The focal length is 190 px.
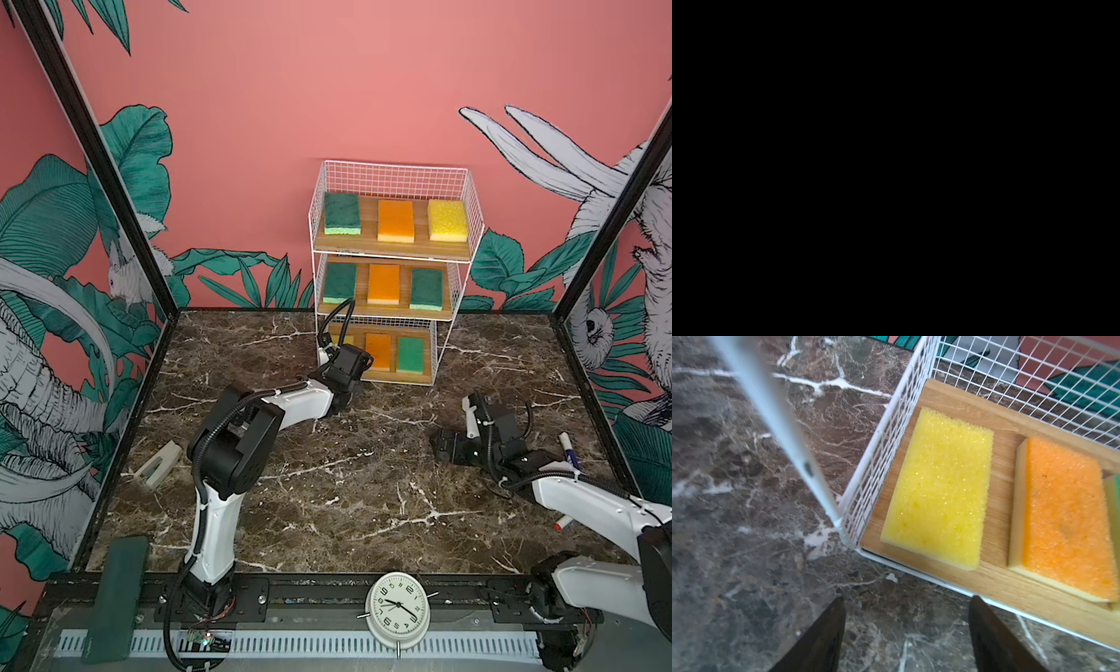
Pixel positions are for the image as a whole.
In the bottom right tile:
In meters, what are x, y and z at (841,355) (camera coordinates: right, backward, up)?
(-0.066, -0.228, 0.169)

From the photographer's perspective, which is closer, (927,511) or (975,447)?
(927,511)

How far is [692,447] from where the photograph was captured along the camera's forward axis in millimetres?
172

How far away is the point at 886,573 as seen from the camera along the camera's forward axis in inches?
5.92

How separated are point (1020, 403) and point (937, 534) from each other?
0.217 metres

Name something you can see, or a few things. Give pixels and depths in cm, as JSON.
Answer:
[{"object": "yellow sponge", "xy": [941, 490], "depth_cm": 14.4}, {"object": "orange sponge", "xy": [1063, 522], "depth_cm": 14.4}, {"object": "bottom board", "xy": [1020, 591], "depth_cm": 14.1}]

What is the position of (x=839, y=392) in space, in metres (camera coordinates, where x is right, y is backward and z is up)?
(-0.062, -0.208, 0.115)

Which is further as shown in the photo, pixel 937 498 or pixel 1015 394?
pixel 1015 394

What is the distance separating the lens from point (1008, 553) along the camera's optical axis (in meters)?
0.150

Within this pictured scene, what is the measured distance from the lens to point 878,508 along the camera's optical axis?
5.91 inches

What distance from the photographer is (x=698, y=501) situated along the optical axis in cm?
15.7

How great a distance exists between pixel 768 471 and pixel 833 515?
13.6cm

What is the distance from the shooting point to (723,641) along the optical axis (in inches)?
5.09

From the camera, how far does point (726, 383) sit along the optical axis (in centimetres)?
19.8

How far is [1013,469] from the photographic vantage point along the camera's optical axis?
182 millimetres

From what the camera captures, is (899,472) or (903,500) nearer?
(903,500)

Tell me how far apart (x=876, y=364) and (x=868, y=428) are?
9.2 cm

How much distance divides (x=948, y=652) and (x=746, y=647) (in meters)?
0.135
